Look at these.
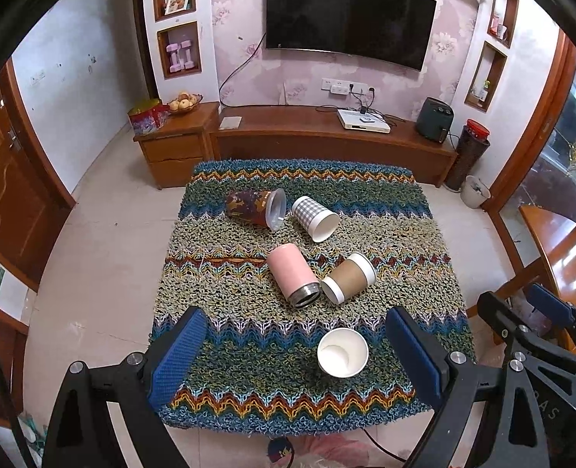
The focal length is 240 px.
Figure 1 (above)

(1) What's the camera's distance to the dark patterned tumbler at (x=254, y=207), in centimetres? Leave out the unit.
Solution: 45.6
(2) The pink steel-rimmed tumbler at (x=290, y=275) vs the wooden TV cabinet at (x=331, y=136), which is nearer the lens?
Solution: pink steel-rimmed tumbler
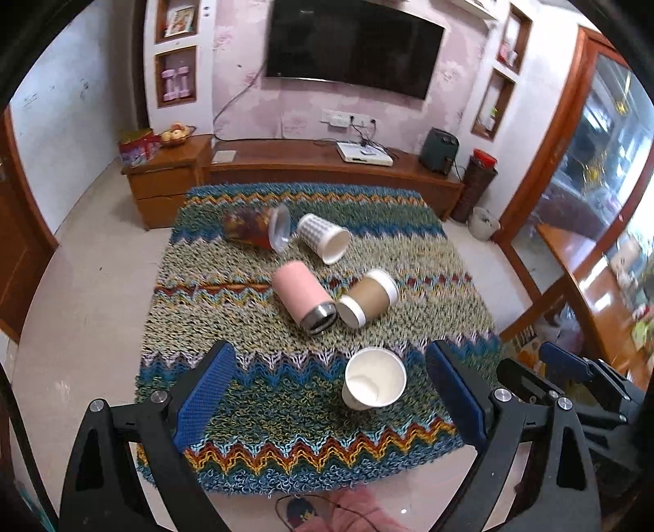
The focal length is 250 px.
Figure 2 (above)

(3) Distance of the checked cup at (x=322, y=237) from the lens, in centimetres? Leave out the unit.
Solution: 42.0
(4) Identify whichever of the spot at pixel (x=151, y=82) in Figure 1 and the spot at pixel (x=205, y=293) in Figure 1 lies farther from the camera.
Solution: spot at pixel (x=151, y=82) in Figure 1
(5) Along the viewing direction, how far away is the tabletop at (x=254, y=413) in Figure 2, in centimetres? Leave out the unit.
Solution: 28.4
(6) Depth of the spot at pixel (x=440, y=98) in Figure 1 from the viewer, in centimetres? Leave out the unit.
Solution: 133.3
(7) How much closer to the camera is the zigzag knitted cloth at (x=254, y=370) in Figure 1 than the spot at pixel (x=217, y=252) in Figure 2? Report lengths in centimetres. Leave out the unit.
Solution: 10.7
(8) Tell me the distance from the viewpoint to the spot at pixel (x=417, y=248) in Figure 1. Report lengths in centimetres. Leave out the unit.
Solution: 47.8
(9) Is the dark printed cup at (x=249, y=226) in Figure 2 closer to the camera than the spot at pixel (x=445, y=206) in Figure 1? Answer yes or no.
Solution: Yes.
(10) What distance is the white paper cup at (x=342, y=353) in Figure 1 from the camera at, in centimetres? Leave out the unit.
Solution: 29.3
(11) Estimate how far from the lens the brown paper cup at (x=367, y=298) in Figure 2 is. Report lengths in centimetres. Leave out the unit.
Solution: 35.8
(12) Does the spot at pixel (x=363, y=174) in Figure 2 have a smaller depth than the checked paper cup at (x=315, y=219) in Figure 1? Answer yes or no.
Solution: No.
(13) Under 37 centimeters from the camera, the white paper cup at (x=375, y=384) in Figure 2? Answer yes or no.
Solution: Yes.
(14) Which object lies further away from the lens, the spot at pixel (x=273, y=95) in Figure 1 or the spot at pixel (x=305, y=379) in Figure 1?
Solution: spot at pixel (x=273, y=95) in Figure 1
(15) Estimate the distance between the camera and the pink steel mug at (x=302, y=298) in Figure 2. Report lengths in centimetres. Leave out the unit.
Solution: 34.2
